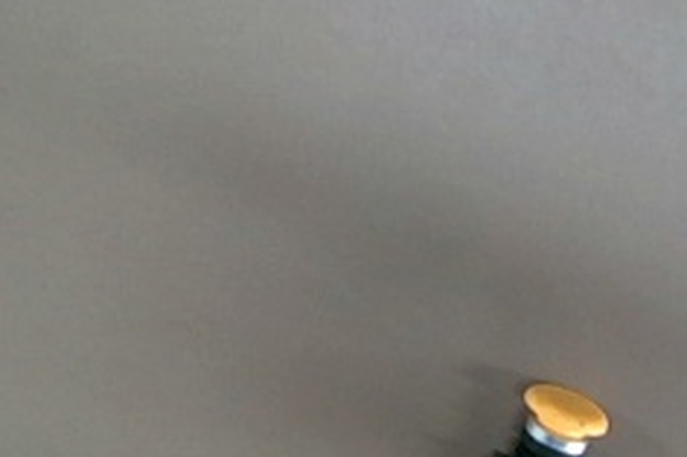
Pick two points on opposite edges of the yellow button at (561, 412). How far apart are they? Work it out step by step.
Real span ≈ 3.9 cm
Endpoints: (524, 393), (604, 434)
Span in pixels = √((604 - 524)² + (434 - 393)²) = 90 px
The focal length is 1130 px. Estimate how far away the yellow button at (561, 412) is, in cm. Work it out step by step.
Depth = focal length × real span / span in pixels = 1130 × 3.9 / 90 = 49.0 cm
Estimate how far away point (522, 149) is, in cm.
50.6
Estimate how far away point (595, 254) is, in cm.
50.8
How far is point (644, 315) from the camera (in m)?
0.509
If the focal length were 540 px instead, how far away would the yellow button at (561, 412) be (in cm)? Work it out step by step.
Depth = focal length × real span / span in pixels = 540 × 3.9 / 90 = 23.4 cm
